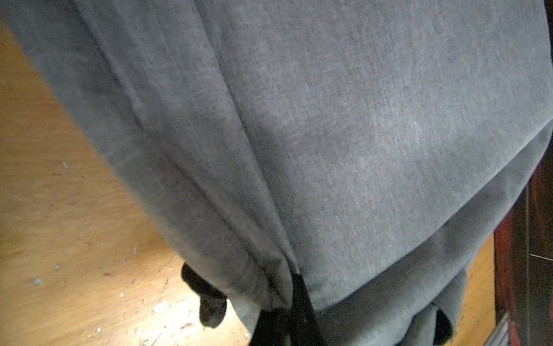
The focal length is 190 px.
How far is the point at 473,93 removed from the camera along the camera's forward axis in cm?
11.8

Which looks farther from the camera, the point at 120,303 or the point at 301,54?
the point at 120,303

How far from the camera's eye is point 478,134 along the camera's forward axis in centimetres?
12.1

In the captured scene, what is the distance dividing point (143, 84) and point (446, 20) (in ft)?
0.517

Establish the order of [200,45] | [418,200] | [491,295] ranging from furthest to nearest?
[491,295] → [418,200] → [200,45]

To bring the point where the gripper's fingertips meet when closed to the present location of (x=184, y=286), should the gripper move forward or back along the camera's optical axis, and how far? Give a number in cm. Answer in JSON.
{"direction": "forward", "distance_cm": 2.9}

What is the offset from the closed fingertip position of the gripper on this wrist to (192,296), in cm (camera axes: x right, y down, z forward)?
(-5.6, 2.6, 3.1)

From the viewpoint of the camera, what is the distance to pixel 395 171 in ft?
0.331

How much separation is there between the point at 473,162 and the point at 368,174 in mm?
81

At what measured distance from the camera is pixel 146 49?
0.076m

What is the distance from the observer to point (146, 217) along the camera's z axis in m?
0.113

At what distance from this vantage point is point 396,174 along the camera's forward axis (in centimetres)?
10.1

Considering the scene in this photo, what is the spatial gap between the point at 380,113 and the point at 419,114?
0.089 ft

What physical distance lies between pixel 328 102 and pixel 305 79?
0.046 feet

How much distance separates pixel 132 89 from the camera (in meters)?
0.077

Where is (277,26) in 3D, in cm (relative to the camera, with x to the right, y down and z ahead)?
(0.0, -5.8, 8.2)

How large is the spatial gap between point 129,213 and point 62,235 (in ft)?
0.093

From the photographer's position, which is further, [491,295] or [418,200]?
[491,295]

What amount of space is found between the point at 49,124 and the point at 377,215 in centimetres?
16.6

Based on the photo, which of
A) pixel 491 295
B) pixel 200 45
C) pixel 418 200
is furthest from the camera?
pixel 491 295

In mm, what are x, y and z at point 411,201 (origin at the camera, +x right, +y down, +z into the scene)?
(73, 15, 105)

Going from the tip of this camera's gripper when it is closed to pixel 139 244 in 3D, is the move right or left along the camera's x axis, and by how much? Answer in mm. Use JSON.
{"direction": "left", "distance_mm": 79}

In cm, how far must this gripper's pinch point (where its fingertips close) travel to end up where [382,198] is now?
6.6

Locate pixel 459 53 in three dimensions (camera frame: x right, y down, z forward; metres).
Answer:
(0.106, -0.064, 0.112)

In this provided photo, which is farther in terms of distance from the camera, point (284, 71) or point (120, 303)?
point (120, 303)

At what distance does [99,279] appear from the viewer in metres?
0.103

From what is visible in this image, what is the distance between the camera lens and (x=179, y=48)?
7.8 centimetres
